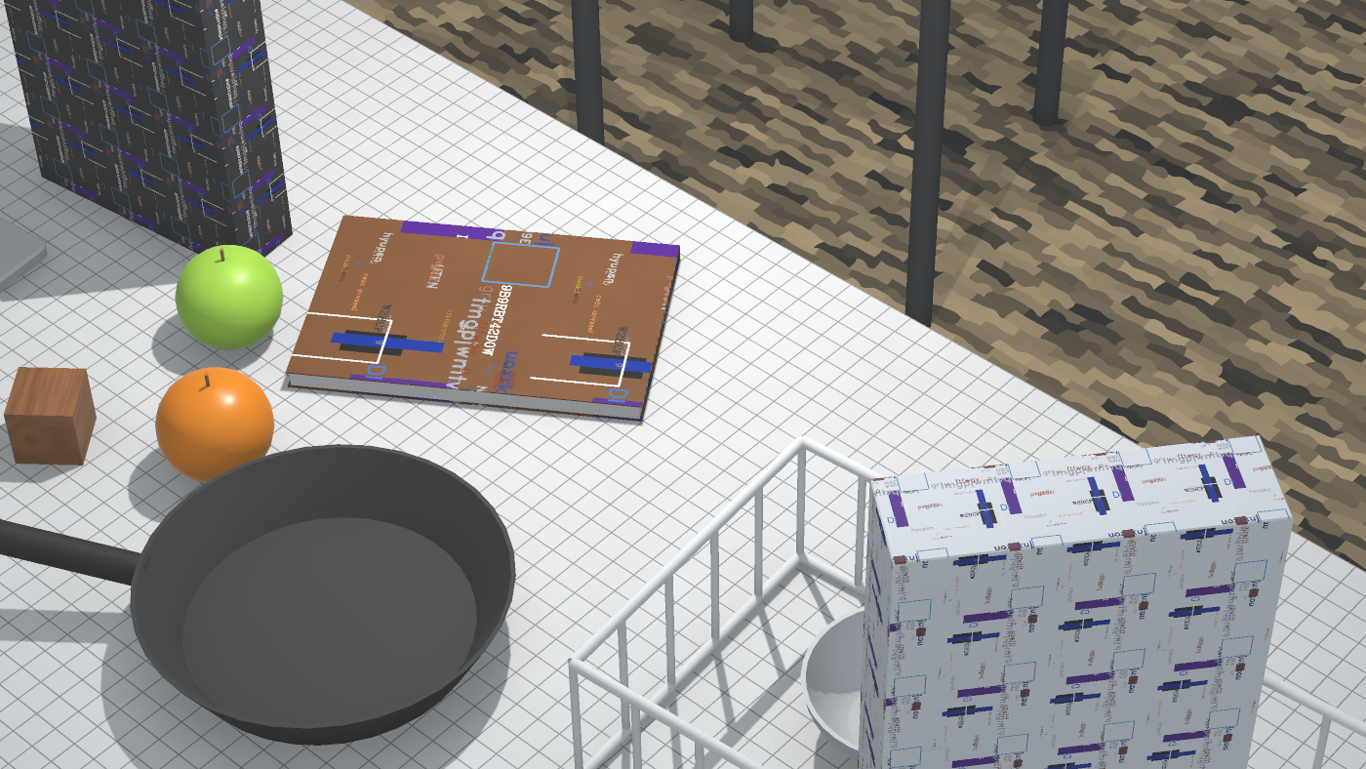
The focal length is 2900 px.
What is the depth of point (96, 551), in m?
1.819
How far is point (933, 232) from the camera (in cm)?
294.0
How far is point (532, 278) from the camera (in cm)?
205.5
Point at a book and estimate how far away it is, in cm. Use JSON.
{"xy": [487, 318], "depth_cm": 202.5}
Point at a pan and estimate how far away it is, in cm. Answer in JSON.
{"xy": [310, 589], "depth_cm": 185.4}
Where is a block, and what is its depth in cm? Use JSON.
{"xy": [50, 416], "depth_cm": 191.4}
